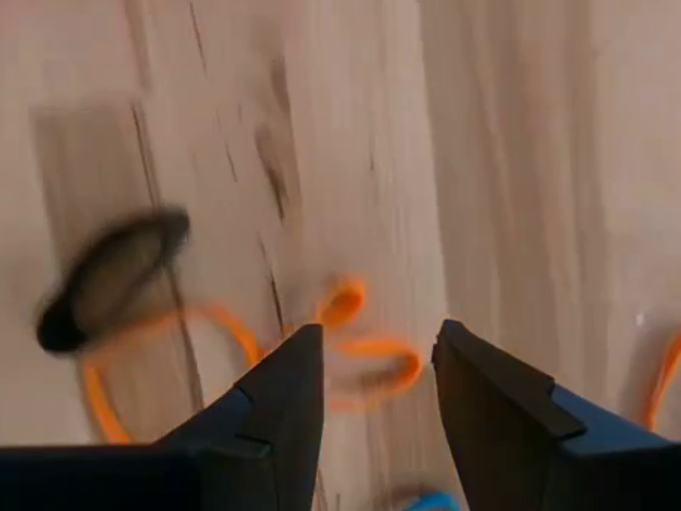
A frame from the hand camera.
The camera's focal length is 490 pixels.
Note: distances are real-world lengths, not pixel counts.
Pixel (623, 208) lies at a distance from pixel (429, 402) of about 9 cm.
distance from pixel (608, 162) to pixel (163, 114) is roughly 14 cm
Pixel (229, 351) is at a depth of 17 cm.
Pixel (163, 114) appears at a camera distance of 16 cm.
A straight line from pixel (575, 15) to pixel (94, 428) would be 21 cm long.
